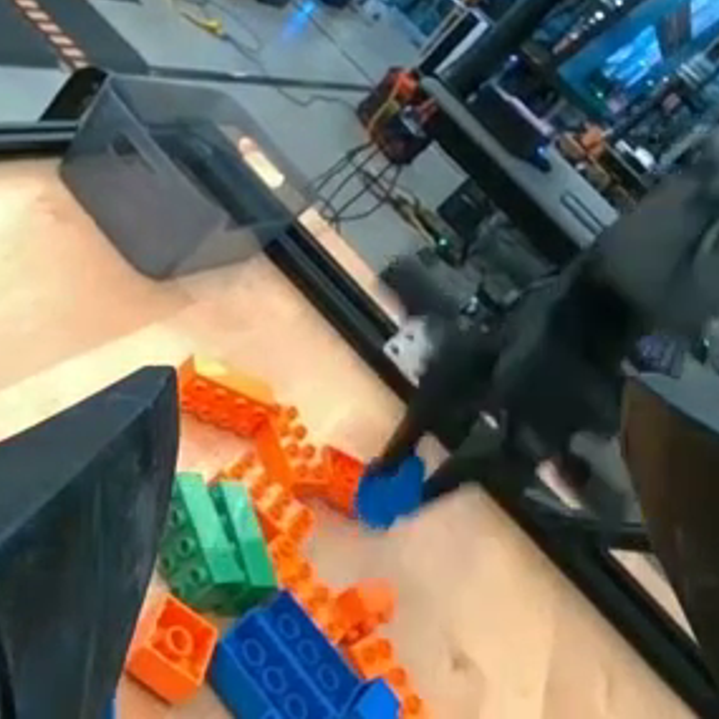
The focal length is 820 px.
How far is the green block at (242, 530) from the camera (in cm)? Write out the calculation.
Actual size ≈ 6.6 cm
Endpoints: (234, 482), (256, 604)
Apparent size = √((256 - 234)² + (604 - 482)²) = 124 px
Distance from the camera = focal length × actual size / apparent size = 820 × 6.6 / 124 = 43.6 cm
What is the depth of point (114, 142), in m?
0.60
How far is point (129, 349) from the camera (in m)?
0.54
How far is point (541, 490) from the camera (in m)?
0.76
